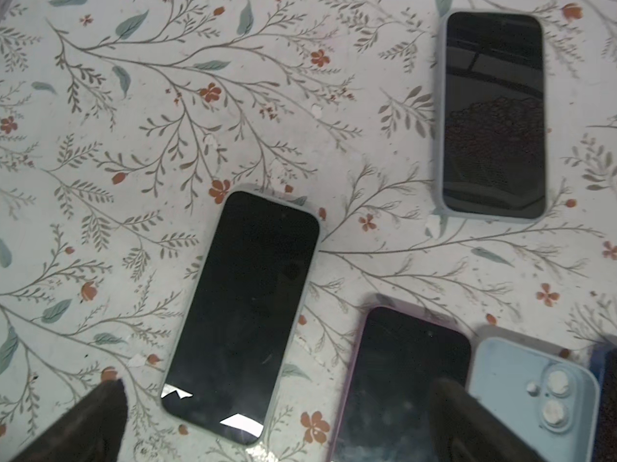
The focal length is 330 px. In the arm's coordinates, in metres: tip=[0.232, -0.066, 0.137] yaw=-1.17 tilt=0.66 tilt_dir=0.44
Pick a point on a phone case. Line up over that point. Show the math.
Phone case: pixel (539, 391)
Spot straight below the gripper: (280, 333)
Gap right in the picture: about 0.170 m
Gap up in the picture: about -0.035 m
Picture right, in the arm's axes = (cos(yaw), sin(yaw)) = (cos(-1.17), sin(-1.17)) = (0.390, -0.921)
Picture up, in the arm's axes = (-sin(yaw), cos(yaw)) = (0.921, 0.390)
Move = gap right * picture right + gap up * picture up = 0.170 * (0.390, -0.921) + (-0.035) * (0.921, 0.390) = (0.034, -0.170) m
Goal = tip + move = (0.232, -0.066) + (0.034, -0.170) = (0.266, -0.236) m
Distance to move = sqrt(0.034^2 + (-0.170)^2) = 0.173 m
Lined up before the move (within 0.02 m)? 0.173 >= 0.02, so no
